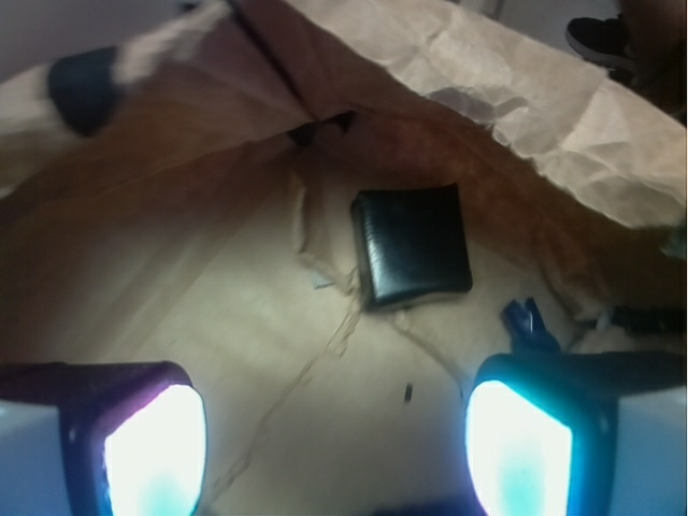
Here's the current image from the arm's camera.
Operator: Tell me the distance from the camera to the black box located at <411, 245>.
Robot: Approximately 136 mm.
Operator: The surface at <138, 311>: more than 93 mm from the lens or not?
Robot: Yes.
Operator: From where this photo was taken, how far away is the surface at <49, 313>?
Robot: Approximately 136 mm.
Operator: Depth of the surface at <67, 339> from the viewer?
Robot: Approximately 140 mm.
